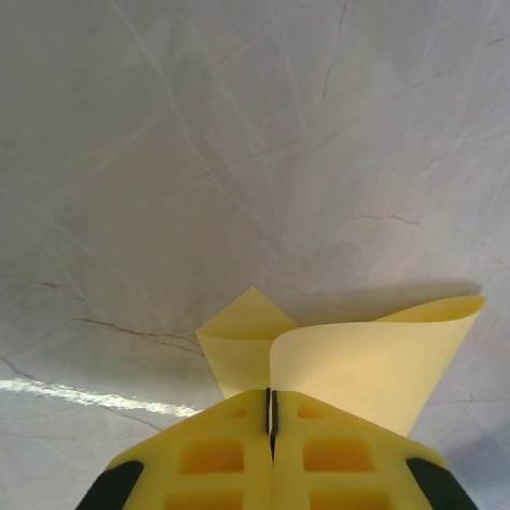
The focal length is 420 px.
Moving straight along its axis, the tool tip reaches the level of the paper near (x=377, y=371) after 2.5 cm.
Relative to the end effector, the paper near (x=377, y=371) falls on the right.
